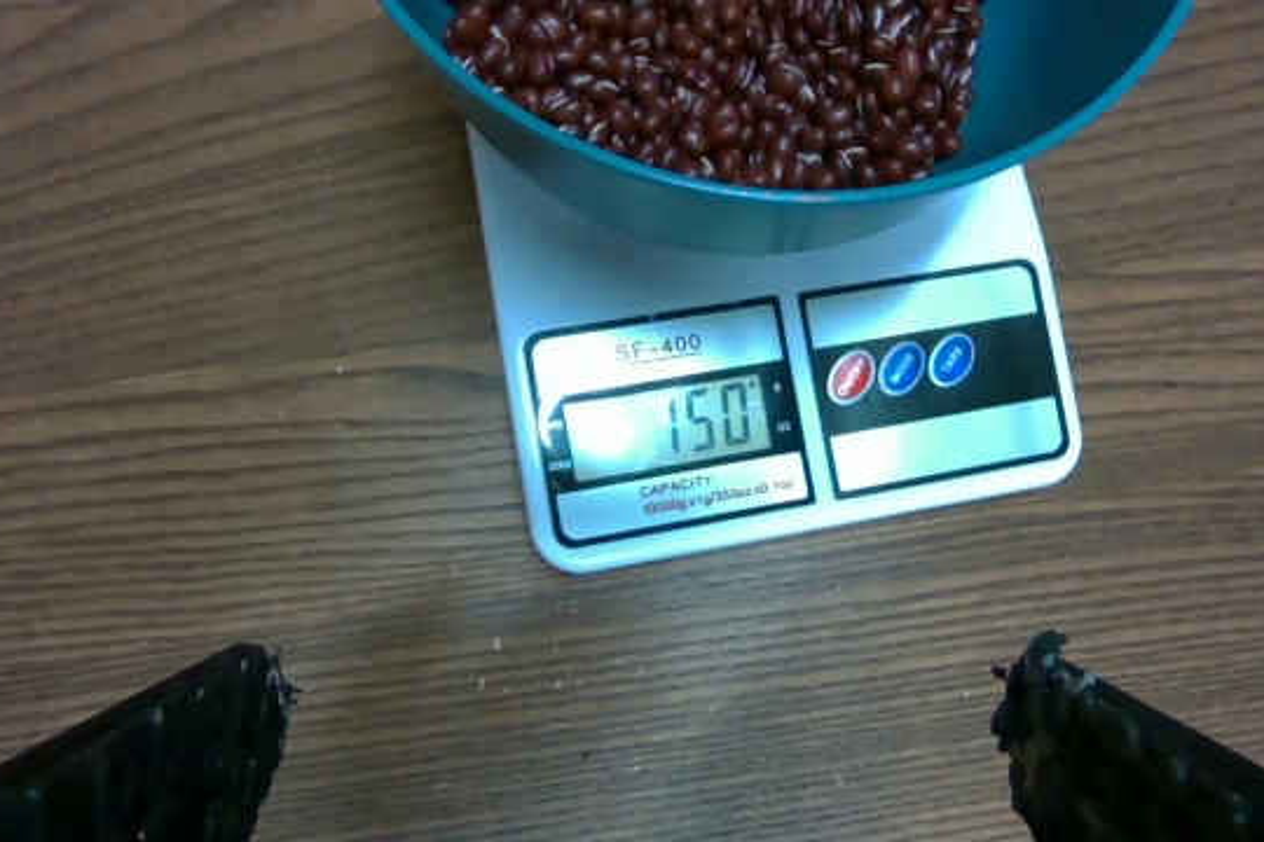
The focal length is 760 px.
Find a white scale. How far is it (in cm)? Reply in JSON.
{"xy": [759, 398], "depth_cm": 20.0}
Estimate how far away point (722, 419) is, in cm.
19.9
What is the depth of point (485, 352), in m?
0.216
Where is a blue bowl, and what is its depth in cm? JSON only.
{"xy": [1066, 54], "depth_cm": 15.8}
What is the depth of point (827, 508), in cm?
20.0
